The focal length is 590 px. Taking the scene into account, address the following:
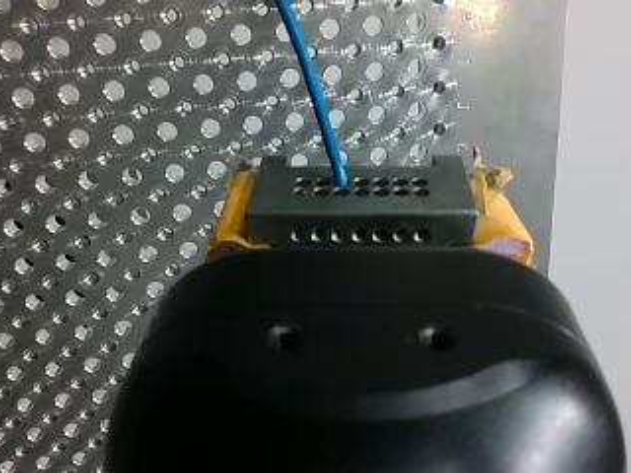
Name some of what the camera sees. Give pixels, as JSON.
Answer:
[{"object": "blue cable", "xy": [314, 89]}]

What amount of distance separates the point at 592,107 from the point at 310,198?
24.4 cm

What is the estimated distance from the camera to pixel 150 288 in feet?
1.018

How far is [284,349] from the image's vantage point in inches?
2.57

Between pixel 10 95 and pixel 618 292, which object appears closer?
pixel 10 95

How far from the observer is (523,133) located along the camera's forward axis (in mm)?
296

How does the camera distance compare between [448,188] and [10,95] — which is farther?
[10,95]

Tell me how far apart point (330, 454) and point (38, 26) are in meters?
0.264

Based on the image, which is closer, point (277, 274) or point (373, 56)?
point (277, 274)

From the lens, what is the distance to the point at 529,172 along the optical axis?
0.996ft

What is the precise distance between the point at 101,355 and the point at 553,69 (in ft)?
0.901

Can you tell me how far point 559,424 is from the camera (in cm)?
6.1

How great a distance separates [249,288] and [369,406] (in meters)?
0.022

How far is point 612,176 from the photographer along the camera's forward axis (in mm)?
315

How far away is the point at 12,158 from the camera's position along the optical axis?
0.928 ft

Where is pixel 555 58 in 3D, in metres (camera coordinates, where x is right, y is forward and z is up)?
(0.116, 0.283, 0.086)

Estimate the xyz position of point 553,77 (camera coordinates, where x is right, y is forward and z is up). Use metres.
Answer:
(0.117, 0.287, 0.078)

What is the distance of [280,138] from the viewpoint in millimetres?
289
